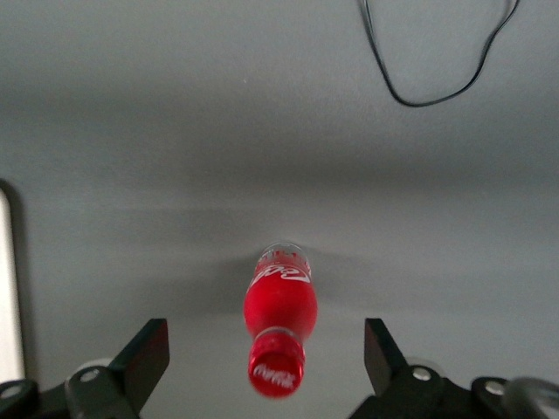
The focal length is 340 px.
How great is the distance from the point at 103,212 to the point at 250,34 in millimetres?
221

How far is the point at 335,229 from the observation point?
328 mm

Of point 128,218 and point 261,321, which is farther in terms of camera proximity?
point 128,218

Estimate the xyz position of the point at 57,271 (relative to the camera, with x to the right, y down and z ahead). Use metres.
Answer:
(-0.225, 0.062, 0.332)

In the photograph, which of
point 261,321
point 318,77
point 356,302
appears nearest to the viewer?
point 261,321

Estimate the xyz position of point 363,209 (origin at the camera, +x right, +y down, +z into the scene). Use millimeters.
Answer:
(78, -1, 326)

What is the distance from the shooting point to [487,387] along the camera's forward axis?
3.45 inches

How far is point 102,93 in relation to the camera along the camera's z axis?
316 mm

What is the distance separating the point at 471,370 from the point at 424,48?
32.4 cm

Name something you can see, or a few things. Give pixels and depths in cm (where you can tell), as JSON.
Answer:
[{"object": "black cable", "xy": [419, 104]}, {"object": "bottle", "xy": [281, 305], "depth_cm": 19.0}]

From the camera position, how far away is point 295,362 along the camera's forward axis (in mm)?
151

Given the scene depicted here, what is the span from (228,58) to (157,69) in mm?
67

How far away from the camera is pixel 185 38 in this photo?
311 millimetres

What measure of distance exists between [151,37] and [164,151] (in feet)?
0.346

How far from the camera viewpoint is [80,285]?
33.3cm

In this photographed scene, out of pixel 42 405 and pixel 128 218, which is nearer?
pixel 42 405

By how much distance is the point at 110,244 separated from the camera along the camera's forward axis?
0.329m

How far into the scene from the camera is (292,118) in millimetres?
318
